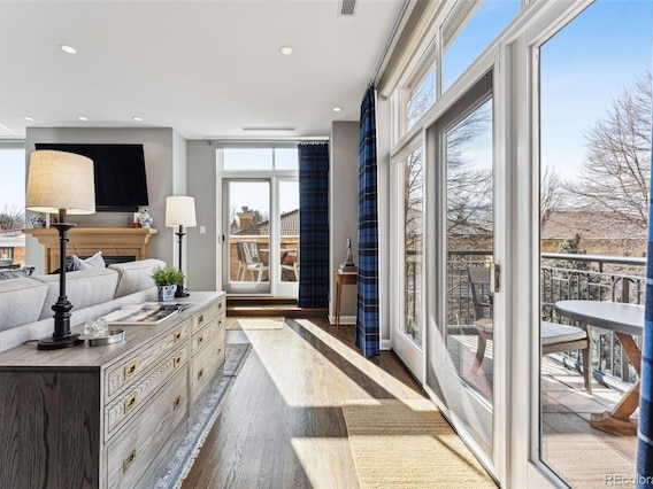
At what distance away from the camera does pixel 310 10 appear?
95.4 inches

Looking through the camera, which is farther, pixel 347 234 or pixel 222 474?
pixel 347 234

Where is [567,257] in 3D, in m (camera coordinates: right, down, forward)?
(0.88, 0.05, 1.31)

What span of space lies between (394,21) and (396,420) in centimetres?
279

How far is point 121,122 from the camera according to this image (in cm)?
463

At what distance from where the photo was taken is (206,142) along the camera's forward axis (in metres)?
5.40

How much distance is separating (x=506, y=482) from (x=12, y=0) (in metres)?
4.08

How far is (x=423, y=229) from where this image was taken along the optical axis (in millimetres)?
2526

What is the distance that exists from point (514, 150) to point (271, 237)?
4.36 meters

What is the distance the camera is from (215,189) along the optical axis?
5.38 metres

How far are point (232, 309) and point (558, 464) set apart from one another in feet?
14.3

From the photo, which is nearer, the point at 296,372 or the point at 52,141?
the point at 296,372

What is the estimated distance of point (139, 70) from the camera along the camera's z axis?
3214 mm

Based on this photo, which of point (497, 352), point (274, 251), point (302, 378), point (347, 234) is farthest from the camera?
point (274, 251)

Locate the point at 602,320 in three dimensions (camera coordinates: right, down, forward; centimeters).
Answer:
(90, 25, 117)

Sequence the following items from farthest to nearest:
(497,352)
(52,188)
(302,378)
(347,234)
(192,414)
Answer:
(347,234) → (302,378) → (192,414) → (497,352) → (52,188)

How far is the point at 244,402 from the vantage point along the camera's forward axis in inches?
93.3

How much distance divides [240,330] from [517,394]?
3415mm

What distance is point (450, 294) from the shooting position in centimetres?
223

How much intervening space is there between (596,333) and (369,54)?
270cm

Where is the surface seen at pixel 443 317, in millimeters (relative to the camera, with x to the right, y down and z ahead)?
(755, 477, 2288)

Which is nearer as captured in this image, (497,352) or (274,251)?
(497,352)

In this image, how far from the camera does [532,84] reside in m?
1.43
